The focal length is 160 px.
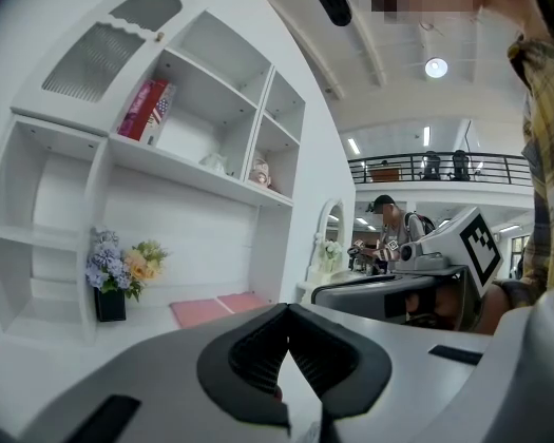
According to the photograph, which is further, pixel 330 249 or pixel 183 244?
pixel 330 249

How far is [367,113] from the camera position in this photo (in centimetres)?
363.5

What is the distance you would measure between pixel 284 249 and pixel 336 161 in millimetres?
1413

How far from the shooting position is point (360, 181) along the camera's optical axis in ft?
13.165

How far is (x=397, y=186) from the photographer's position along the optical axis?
125.20 inches

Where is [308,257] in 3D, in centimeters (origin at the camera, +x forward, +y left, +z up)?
(129.9, -26.6, -30.7)

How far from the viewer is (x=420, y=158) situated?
3.049m

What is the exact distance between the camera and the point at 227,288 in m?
0.734

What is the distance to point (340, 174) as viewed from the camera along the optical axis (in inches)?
70.28

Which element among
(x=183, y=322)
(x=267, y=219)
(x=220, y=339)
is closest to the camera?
(x=220, y=339)

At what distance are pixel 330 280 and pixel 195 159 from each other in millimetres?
1287

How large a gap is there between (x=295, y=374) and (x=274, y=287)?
0.410 m

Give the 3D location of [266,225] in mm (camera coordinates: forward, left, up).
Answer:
(808, 54, -19)

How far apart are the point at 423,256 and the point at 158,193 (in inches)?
28.28

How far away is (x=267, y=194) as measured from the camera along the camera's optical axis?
0.600 metres

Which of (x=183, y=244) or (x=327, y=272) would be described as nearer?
(x=183, y=244)

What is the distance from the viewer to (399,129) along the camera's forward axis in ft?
11.672

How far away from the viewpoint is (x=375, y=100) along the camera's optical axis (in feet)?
11.397

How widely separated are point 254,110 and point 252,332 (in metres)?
0.678

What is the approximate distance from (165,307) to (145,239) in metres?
0.266

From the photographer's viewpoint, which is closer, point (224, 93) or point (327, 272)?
point (224, 93)

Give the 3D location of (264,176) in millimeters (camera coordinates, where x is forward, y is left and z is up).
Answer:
(732, 60, 211)

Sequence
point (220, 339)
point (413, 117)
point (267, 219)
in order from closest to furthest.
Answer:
1. point (220, 339)
2. point (267, 219)
3. point (413, 117)
